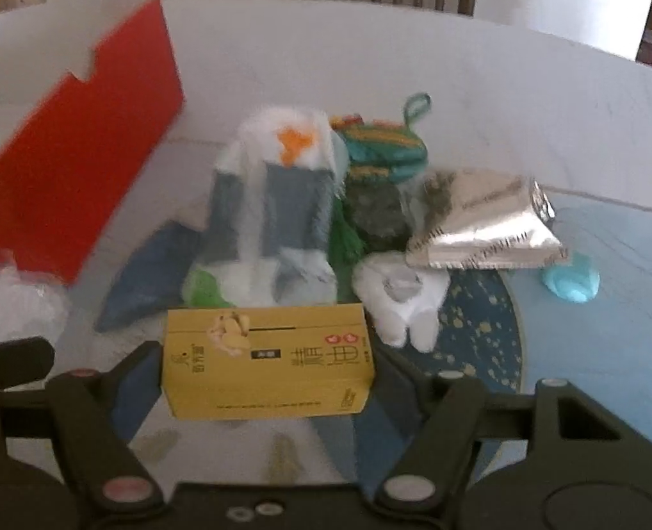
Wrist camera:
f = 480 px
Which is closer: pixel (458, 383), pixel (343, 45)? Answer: pixel (458, 383)
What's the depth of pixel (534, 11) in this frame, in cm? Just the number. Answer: 104.2
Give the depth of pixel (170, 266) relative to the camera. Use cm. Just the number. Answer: 28.2
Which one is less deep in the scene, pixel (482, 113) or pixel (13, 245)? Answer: pixel (13, 245)
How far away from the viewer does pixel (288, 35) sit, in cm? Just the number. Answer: 46.7
